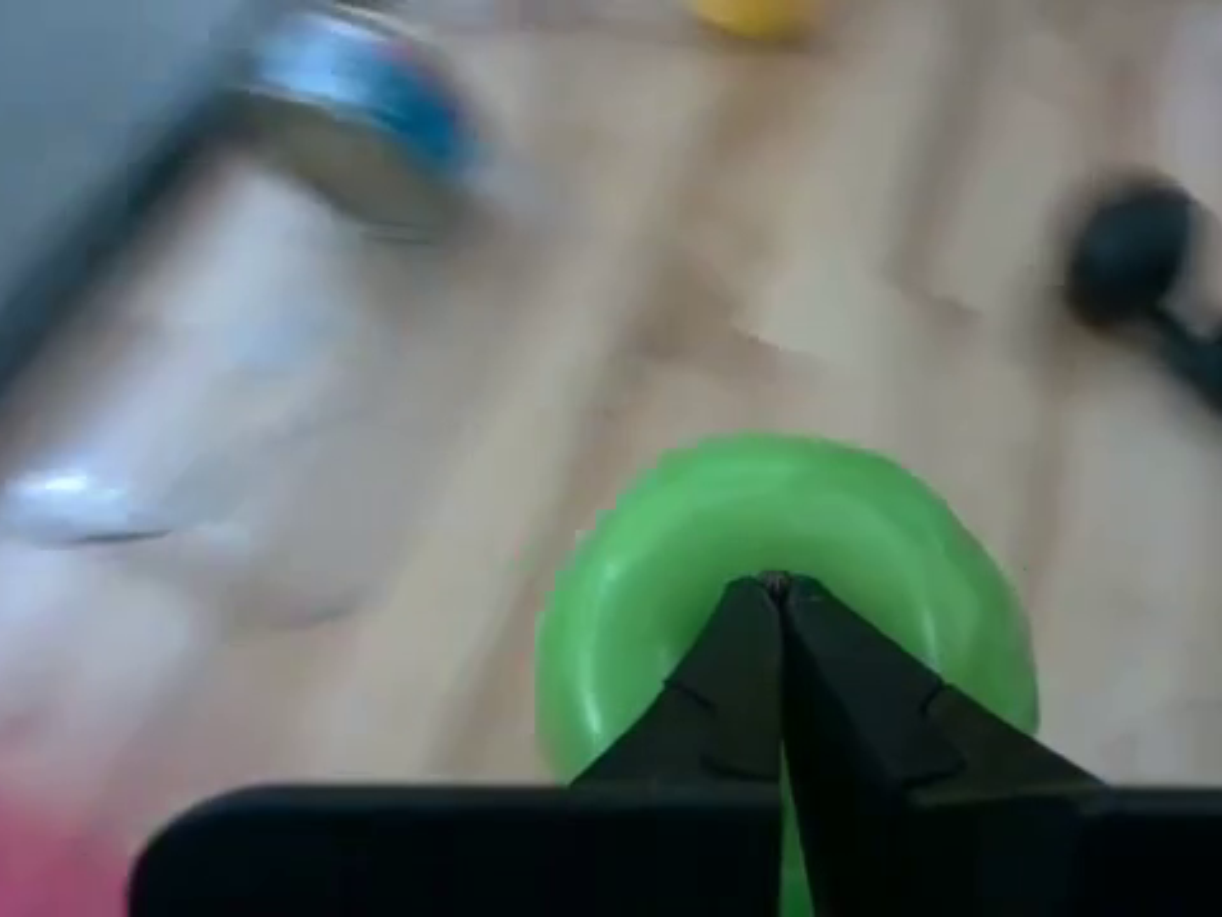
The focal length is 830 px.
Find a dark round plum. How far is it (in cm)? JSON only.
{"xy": [1136, 240], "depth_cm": 30.1}
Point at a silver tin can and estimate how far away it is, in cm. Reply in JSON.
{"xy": [355, 105], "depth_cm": 29.3}
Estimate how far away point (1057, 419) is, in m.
0.318
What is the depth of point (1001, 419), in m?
0.319
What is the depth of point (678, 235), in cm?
36.5
